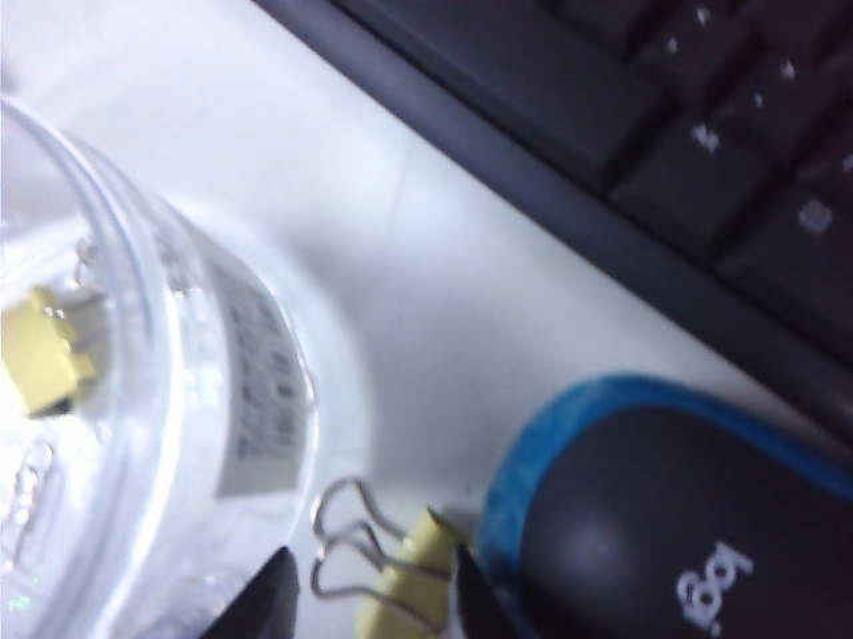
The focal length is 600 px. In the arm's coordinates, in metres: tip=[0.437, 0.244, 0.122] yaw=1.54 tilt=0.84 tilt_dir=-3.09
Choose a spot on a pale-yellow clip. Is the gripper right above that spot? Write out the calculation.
Pale-yellow clip: pixel (407, 586)
Spot straight below the gripper: (406, 539)
Offset right in the image ≈ 0.000 m
Offset up in the image ≈ -0.008 m
Image right, in the arm's axes = (cos(yaw), sin(yaw)) = (cos(1.54), sin(1.54)) = (0.031, 1.000)
Image up, in the arm's axes = (-sin(yaw), cos(yaw)) = (-1.000, 0.031)
Move = offset right · image right + offset up · image up = 0.000 · (0.031, 1.000) + (-0.008) · (-1.000, 0.031) = (0.008, 0.000) m
Target = tip + move = (0.437, 0.244) + (0.008, 0.000) = (0.445, 0.244) m
Length of the move = √(0.008² + 0.000²) = 0.008 m
Lined up (within 0.02 m)? 0.008 < 0.02, so yes
